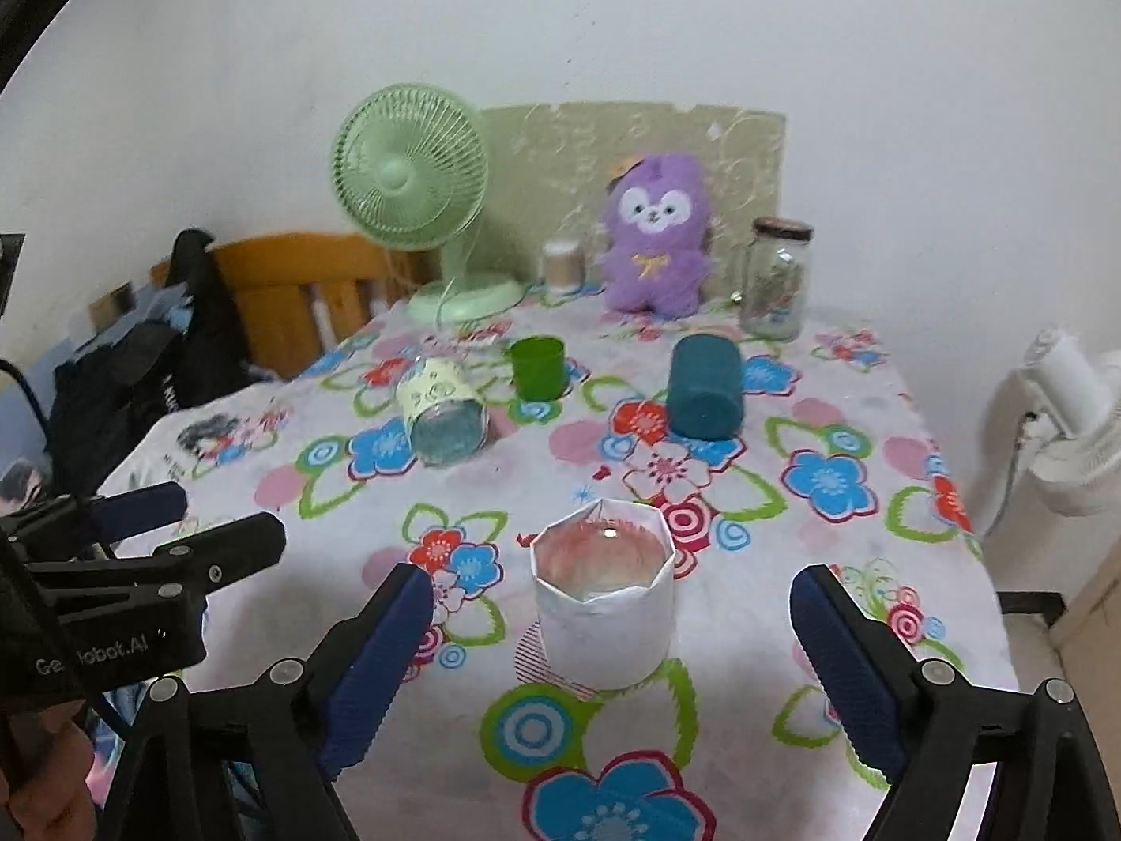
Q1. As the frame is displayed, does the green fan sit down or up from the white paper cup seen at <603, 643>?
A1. up

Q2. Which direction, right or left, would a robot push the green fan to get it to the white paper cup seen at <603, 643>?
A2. right

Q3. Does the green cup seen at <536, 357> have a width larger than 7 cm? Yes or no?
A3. no

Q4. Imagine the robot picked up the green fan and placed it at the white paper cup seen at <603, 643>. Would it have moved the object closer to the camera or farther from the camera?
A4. closer

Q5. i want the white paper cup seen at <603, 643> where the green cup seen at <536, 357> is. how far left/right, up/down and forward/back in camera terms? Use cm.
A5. left by 6.8 cm, up by 16.7 cm and forward by 26.5 cm

